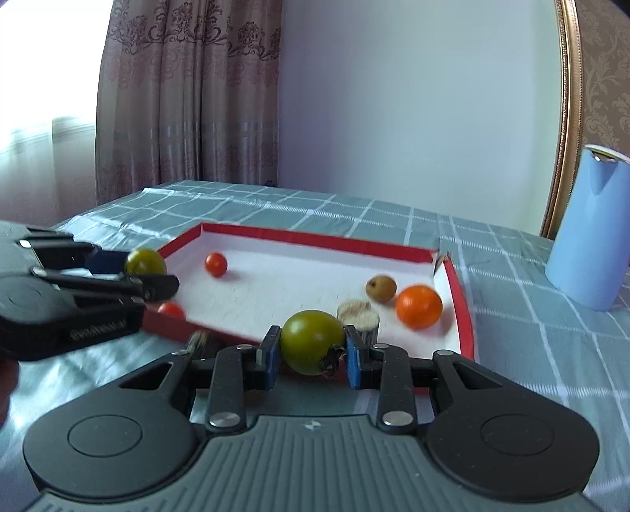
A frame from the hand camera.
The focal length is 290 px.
| point (513, 280) depth from viewpoint | 0.350 m. |
| Distance (point (495, 165), point (556, 252)) | 0.653 m. |
| camera range to point (484, 245) | 0.457 m. |
| measured distance point (248, 87) to point (234, 301) | 1.214 m. |
| point (248, 87) farther than point (234, 301) by | 0.862 m. |
| lens-to-point (556, 252) distance | 0.356 m. |
| camera depth of point (408, 387) | 0.070 m. |
| depth of point (495, 165) | 0.859 m. |
